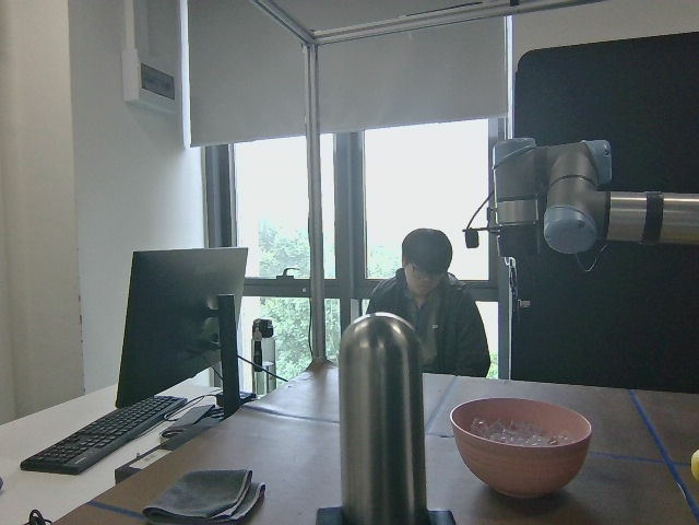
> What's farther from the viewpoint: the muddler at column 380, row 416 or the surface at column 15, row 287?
The surface at column 15, row 287
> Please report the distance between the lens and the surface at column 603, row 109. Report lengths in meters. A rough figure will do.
2.2m
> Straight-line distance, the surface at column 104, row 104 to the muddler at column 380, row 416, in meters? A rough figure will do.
2.7m
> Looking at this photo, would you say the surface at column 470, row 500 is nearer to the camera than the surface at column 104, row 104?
Yes
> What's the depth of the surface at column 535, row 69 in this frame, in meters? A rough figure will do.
2.3m
